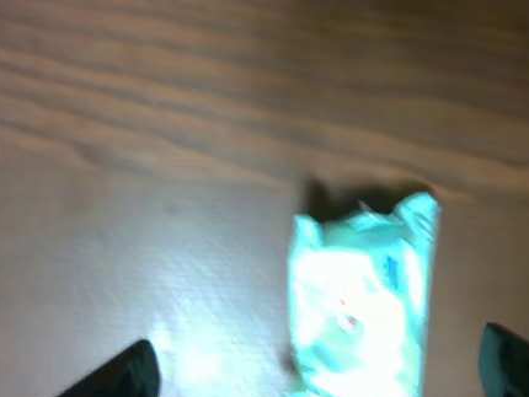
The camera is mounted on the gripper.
(1) How far must the arm move sideways so the gripper is aligned with the mint-green packet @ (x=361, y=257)?
Solution: 1.0 in right.
(2) how far in front of the tool tip is the mint-green packet, along the approach
Solution: 3.6 in.
